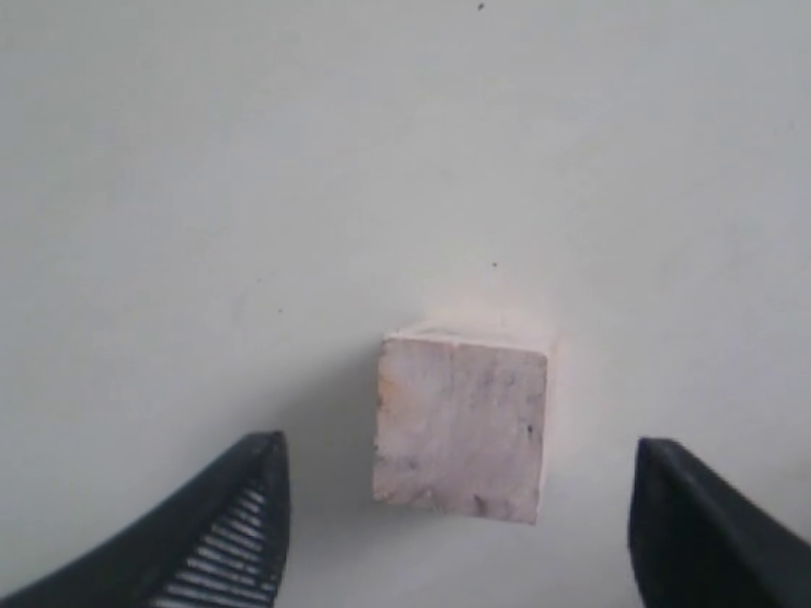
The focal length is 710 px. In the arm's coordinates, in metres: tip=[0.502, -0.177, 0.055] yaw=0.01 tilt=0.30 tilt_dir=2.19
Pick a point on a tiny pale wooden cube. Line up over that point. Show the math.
Tiny pale wooden cube: pixel (463, 425)
Going straight down, the gripper lands at: (495, 428)
Offset right in the picture ~ -0.007 m
Offset up in the picture ~ 0.000 m
Picture right, in the arm's axes = (cos(yaw), sin(yaw)) = (cos(0.01), sin(0.01)) = (1.000, 0.010)
Picture up, in the arm's axes = (-sin(yaw), cos(yaw)) = (-0.010, 1.000)
Move = offset right * picture right + offset up * picture up = -0.007 * (1.000, 0.010) + 0.000 * (-0.010, 1.000) = (-0.007, 0.000) m
Target = tip + move = (0.502, -0.177) + (-0.007, 0.000) = (0.495, -0.177) m
Distance to move = sqrt((-0.007)**2 + 0.000**2) = 0.007 m
Lined up before moving (within 0.02 m)? 0.007 < 0.02, so yes
